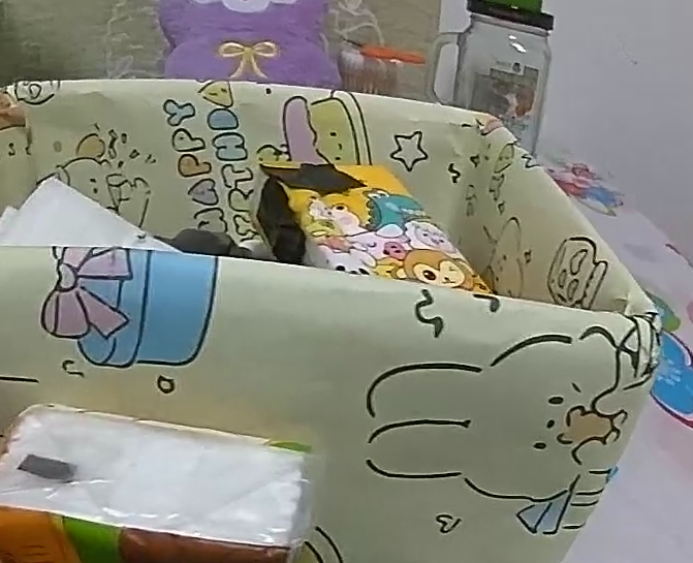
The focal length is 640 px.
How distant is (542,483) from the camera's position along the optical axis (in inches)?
4.62

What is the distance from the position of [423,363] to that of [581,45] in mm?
630

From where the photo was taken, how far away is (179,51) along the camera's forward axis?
47.9 cm

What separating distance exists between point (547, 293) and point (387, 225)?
5.4 centimetres

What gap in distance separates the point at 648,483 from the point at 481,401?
0.152 metres

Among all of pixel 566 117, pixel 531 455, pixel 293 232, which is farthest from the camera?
pixel 566 117

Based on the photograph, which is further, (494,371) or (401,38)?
(401,38)

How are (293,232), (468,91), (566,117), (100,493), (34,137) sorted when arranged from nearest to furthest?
(100,493), (293,232), (34,137), (468,91), (566,117)

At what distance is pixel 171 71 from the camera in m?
0.478

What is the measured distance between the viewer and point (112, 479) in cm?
9.0

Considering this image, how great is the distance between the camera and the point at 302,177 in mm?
197

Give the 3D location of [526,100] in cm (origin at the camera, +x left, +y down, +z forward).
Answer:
(-15.1, -15.0, 49.3)

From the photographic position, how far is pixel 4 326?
3.72 inches

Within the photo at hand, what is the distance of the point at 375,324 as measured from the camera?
0.099 meters

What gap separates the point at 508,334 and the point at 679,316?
0.993ft

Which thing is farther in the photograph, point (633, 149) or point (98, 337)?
point (633, 149)

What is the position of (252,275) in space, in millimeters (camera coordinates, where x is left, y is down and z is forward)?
(14, -1, 97)

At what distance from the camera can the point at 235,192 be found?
241 millimetres

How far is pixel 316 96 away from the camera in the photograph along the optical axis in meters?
0.228

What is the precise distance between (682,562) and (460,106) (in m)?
0.400

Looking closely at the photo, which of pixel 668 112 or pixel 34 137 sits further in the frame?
pixel 668 112

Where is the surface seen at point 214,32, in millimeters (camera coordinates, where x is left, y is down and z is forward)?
(90, -198, 467)
